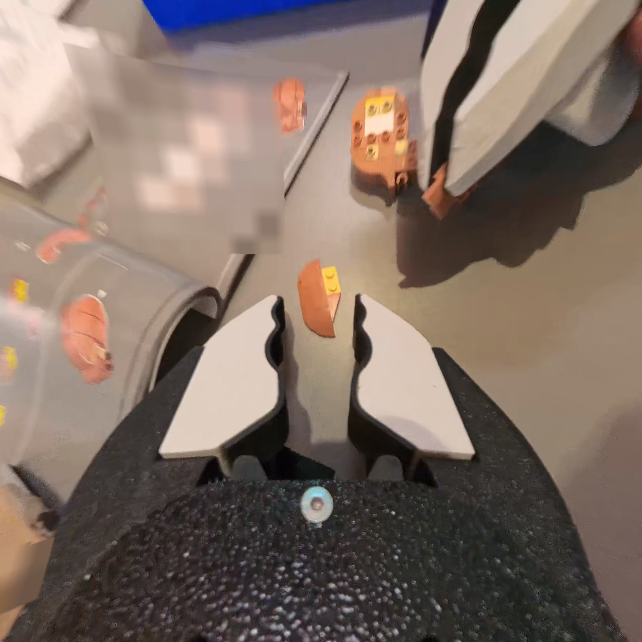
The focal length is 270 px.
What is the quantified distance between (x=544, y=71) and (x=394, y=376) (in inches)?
3.67

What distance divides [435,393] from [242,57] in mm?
274

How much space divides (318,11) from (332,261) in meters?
0.214

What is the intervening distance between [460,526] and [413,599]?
1.4 centimetres

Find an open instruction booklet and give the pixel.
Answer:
(194, 167)

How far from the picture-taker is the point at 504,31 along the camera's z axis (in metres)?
0.081

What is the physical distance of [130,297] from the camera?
126 mm

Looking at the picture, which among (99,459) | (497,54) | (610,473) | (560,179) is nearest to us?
(99,459)

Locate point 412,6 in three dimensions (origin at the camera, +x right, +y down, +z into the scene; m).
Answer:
(0.069, -0.237, 0.203)

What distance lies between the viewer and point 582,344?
0.447 feet

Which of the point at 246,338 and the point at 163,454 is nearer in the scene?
the point at 163,454

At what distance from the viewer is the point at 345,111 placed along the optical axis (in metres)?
0.187

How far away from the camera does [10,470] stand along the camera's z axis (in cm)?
13.6

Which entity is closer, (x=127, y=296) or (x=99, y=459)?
(x=99, y=459)

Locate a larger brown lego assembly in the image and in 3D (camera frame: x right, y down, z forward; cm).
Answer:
[380,139], at (3.4, -10.3, 15.3)

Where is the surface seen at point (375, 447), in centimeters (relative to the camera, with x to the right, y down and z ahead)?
(1.4, 3.3, 7.0)

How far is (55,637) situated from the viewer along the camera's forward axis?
0.036 m

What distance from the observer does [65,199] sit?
0.626ft

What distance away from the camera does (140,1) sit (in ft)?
0.782
